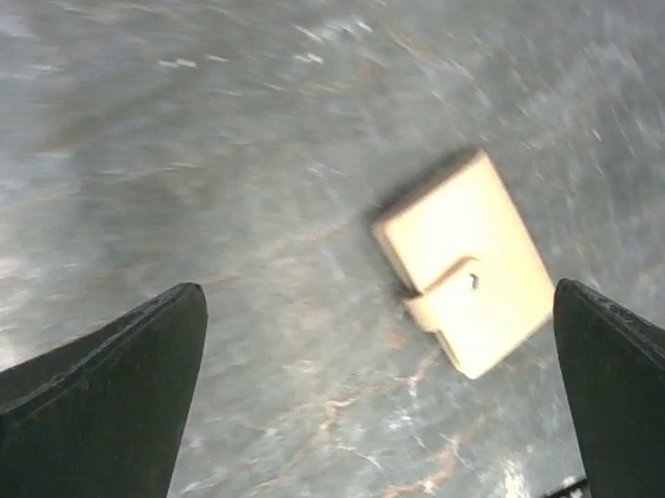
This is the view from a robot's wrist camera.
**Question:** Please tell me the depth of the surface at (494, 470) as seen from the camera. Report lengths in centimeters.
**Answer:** 36.6 centimeters.

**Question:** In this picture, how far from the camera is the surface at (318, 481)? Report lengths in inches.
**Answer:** 12.7 inches.

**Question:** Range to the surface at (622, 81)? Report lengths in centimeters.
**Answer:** 36.4 centimeters.

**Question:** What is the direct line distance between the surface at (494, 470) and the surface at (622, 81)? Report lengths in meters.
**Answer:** 0.255 meters.

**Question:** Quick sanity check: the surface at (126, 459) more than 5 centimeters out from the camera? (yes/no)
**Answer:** Yes.

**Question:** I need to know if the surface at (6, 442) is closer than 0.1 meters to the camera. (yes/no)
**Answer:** Yes.

